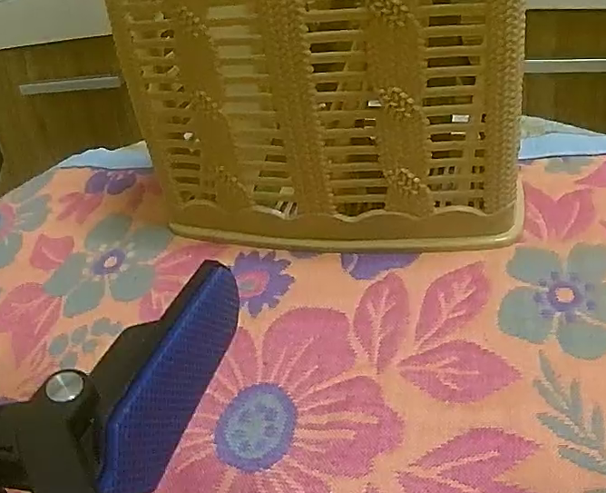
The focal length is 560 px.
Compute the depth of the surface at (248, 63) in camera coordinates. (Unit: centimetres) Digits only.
21.8
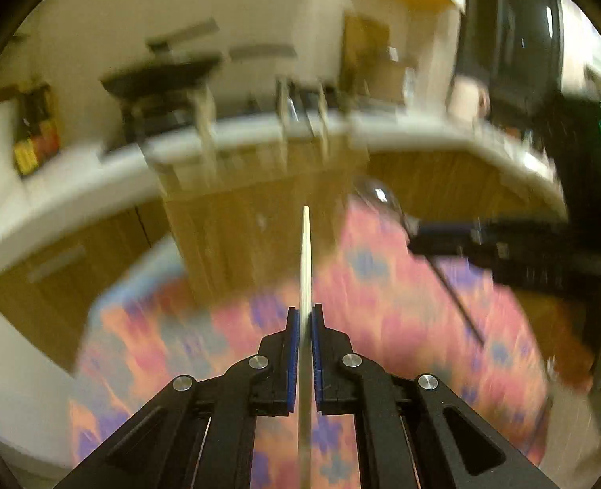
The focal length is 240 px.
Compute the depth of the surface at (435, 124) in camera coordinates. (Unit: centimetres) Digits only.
66.6
